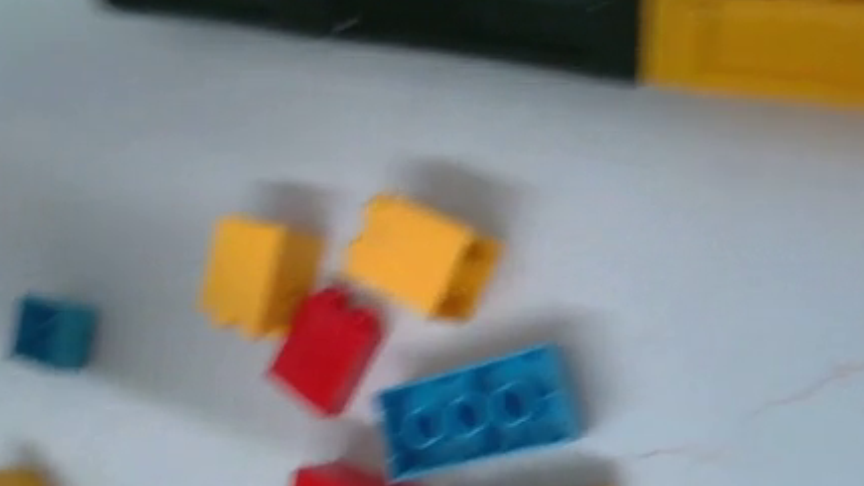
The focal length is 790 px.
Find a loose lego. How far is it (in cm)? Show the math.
Position in the image: (476, 412)
Edges: (468, 365), (489, 457)
Apparent span = √((489 − 468)² + (457 − 365)²) = 94 px
Real span ≈ 3.1 cm
Distance from the camera = focal length × real span ÷ apparent span = 790 × 3.1 ÷ 94 = 26.1 cm
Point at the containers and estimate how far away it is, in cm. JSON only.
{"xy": [828, 53], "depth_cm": 20.0}
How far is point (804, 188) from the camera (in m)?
0.234
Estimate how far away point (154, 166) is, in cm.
37.1
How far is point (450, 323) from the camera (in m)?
0.290
